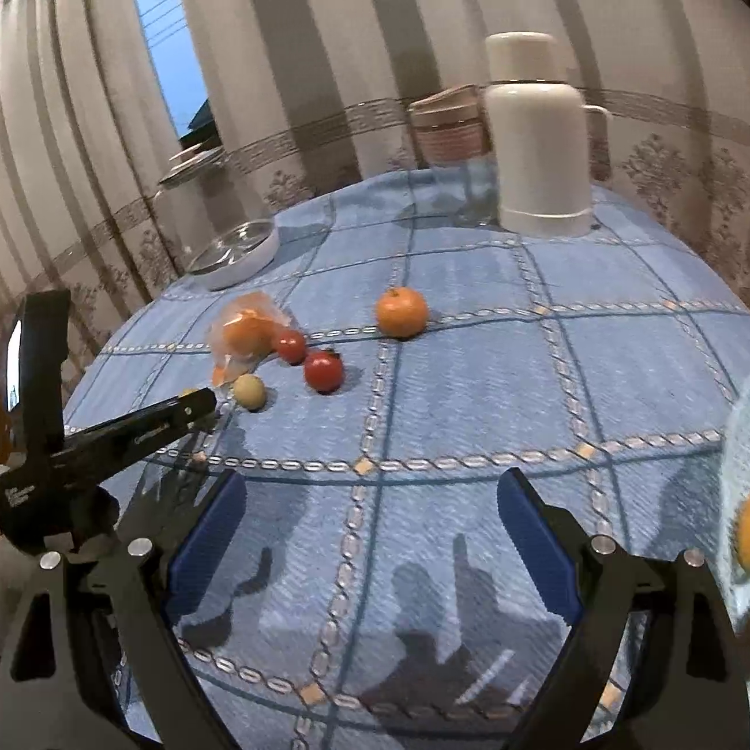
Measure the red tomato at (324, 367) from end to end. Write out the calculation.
Real size ≈ 3.0 cm
Opposite edges: (324, 351), (324, 393)
Size in pixels = 393 − 351 = 42 px
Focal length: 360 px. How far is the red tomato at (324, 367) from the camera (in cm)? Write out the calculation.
Distance = focal length × real size ÷ size in pixels = 360 × 3.0 ÷ 42 = 25.7 cm
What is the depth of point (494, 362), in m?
0.232
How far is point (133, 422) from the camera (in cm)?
14.8
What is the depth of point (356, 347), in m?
0.286
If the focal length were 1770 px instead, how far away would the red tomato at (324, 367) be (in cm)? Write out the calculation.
Distance = focal length × real size ÷ size in pixels = 1770 × 3.0 ÷ 42 = 126.4 cm
